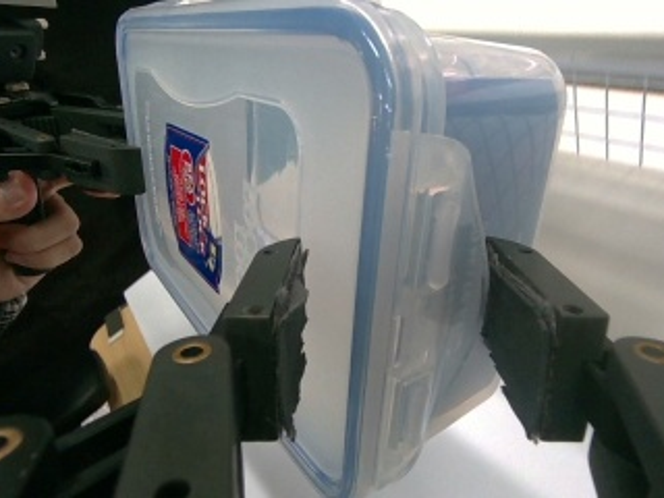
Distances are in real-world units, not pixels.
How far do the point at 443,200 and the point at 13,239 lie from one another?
0.928ft

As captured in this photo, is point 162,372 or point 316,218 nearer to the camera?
point 162,372

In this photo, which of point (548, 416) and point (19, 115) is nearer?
point (548, 416)

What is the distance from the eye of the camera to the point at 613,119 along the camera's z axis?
395 millimetres

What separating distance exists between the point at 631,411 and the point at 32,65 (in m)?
0.32

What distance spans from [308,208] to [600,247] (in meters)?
0.28

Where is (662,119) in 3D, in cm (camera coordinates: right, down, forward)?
(28.5, -11.2, 37.1)

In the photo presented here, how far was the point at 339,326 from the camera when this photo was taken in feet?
0.31

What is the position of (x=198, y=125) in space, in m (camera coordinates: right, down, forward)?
(-0.051, -0.048, 0.177)

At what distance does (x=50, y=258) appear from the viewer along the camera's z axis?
0.29m

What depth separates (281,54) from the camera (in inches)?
3.94

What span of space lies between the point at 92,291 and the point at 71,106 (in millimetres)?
1077

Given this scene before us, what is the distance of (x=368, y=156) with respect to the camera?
0.08 meters

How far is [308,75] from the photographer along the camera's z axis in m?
0.09

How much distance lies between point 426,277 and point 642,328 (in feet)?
0.78

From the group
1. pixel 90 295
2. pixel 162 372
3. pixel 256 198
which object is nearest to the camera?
pixel 162 372

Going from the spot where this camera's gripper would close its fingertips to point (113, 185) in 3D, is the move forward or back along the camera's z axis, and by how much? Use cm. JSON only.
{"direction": "forward", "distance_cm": 10.5}

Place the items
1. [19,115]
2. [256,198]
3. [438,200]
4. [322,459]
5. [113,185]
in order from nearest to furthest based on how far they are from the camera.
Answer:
1. [438,200]
2. [322,459]
3. [256,198]
4. [113,185]
5. [19,115]

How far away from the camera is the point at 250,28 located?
114mm

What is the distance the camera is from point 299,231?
0.11m

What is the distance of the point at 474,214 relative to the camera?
3.58 inches

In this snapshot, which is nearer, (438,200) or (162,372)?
(162,372)

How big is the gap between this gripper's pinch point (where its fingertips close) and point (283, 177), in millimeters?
37

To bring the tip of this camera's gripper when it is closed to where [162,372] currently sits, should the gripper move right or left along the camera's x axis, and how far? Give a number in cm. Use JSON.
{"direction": "left", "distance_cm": 3.8}

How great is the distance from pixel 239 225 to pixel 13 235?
18.9 centimetres

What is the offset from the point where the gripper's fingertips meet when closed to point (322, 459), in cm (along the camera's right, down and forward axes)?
(-1.7, 4.8, 0.5)

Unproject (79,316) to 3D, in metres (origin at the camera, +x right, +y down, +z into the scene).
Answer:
(-0.656, 0.176, 1.205)
